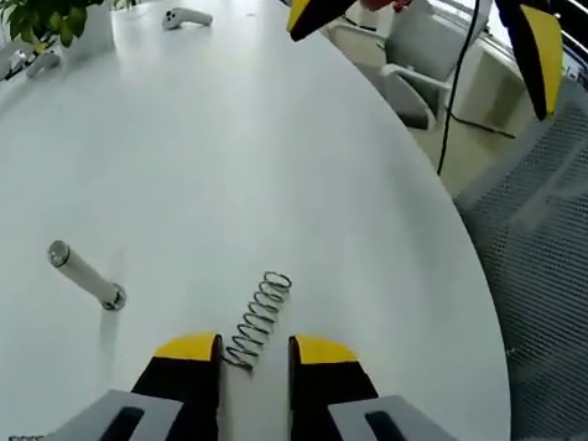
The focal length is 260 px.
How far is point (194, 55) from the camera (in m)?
0.353
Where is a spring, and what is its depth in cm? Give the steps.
Location: (268, 300)
Opposite edges: (245, 313), (273, 327)
Size in the image = sqrt((273 - 245)^2 + (327 - 313)^2) = 31 px
True size: about 1.6 cm
Distance from the camera = focal length * true size / size in the image = 260 * 1.6 / 31 = 13.4 cm
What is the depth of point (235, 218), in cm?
16.7
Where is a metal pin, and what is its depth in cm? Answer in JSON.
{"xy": [63, 259], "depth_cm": 8.7}
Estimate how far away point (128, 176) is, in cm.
19.0
